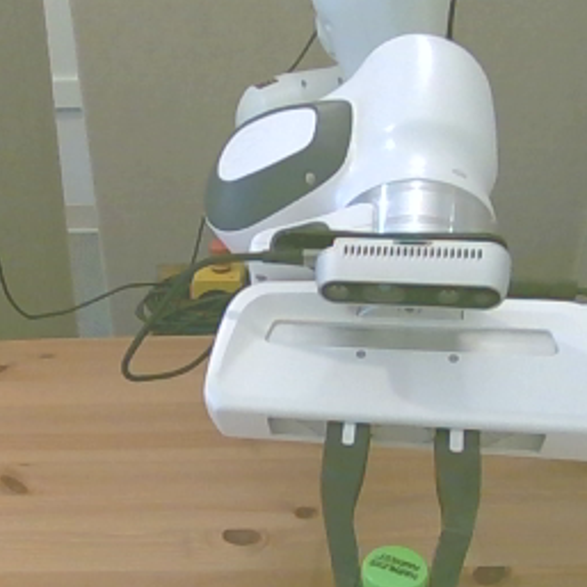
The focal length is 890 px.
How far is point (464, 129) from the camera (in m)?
0.48
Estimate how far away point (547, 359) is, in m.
0.43
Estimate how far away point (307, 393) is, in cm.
44.0
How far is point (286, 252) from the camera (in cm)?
46.6
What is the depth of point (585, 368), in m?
0.42
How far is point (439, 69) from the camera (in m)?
0.50
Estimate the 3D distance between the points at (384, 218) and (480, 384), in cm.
9.9
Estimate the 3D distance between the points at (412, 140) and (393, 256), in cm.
7.8
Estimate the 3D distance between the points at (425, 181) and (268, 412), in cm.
14.6
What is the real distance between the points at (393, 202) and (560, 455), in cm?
15.2
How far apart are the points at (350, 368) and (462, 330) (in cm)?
6.0
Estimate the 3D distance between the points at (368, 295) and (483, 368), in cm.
7.0
